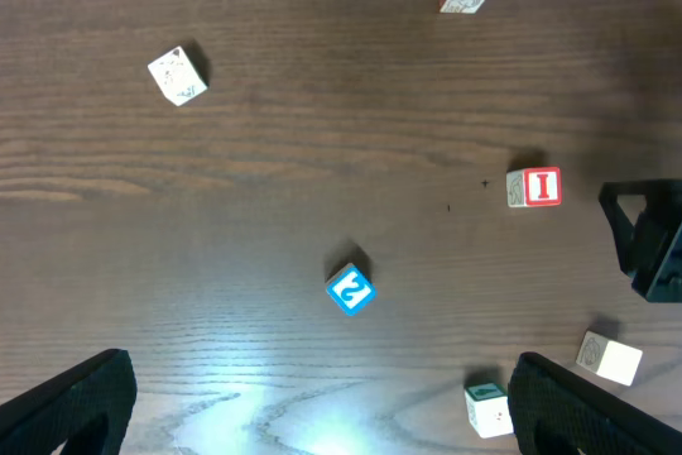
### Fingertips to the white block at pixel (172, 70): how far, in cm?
about 29.5 cm

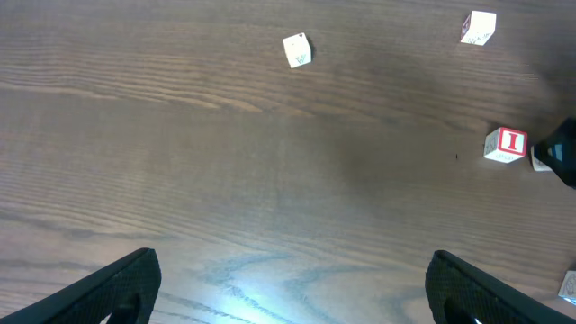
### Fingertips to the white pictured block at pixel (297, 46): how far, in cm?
about 35.2 cm

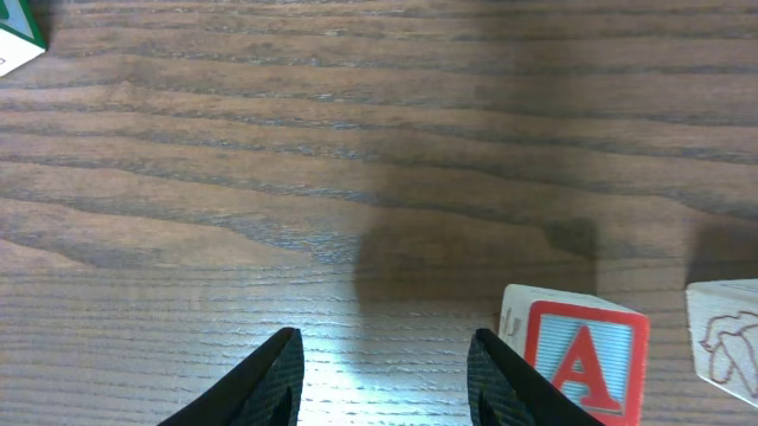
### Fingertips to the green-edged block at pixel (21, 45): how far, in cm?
about 16.8 cm

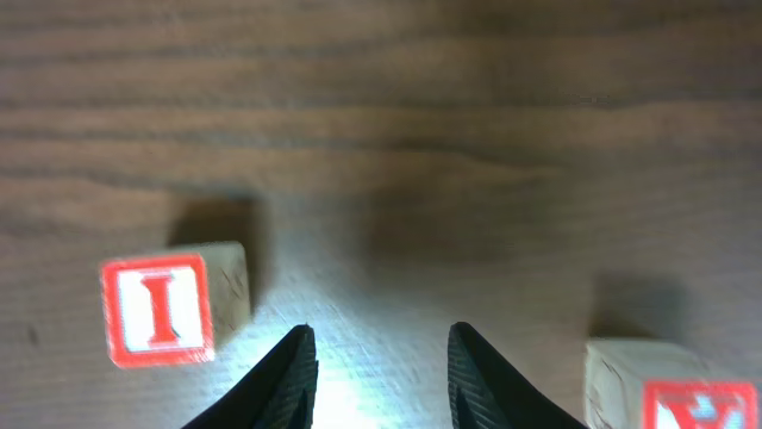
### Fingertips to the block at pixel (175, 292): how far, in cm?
about 5.8 cm

